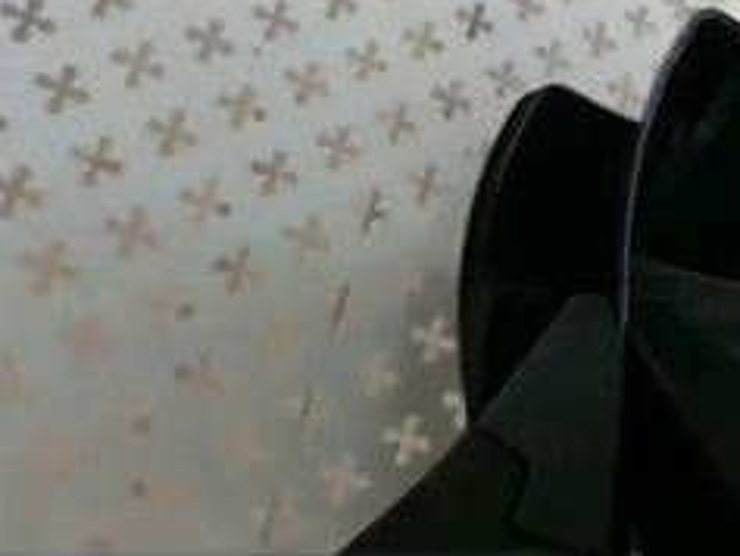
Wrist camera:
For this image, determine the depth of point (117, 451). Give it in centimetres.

Point (117, 451) has a depth from the camera of 14.7 centimetres.

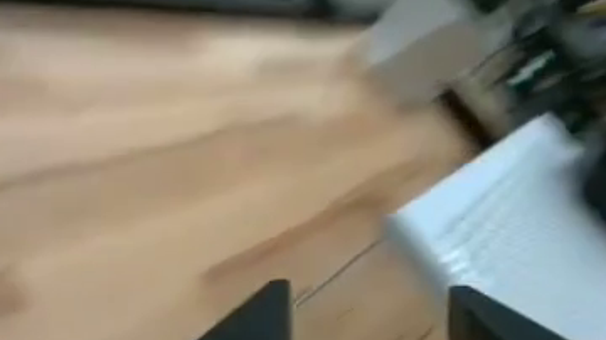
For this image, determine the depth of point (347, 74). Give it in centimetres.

Point (347, 74) has a depth from the camera of 60.1 centimetres.

